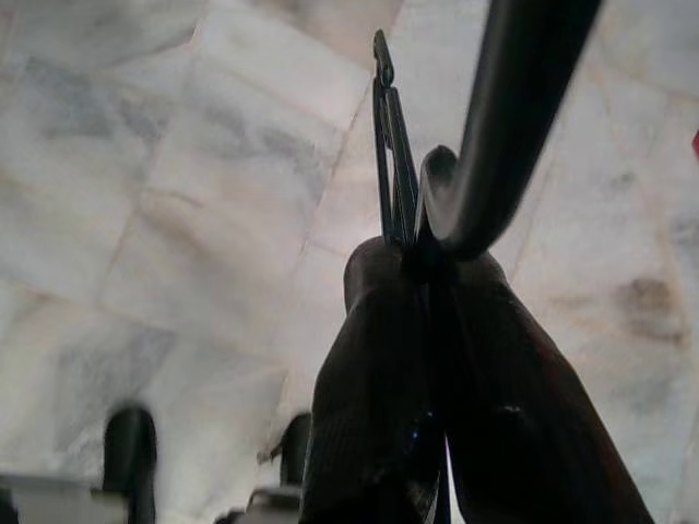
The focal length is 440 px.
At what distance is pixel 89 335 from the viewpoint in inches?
26.02

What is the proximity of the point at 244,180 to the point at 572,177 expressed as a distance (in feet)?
1.724

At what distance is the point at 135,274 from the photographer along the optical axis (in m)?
0.674

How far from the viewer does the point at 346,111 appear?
70.5 centimetres

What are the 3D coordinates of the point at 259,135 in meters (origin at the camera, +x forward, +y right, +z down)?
(0.701, -0.144, -0.192)

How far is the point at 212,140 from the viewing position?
70.1cm

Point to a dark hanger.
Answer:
(389, 143)

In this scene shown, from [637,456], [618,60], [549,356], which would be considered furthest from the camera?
[618,60]

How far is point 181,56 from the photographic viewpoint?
722 millimetres

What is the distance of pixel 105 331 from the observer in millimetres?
662

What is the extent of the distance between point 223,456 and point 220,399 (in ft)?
0.266

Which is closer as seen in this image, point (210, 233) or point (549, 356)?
point (549, 356)

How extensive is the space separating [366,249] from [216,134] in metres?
0.678

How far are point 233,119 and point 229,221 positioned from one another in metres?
0.165

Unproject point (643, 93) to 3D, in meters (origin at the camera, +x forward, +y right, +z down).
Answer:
(0.781, 0.520, -0.290)

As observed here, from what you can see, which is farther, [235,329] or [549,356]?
[235,329]

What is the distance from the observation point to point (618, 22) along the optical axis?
82.5cm

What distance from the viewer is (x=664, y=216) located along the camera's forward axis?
703 millimetres
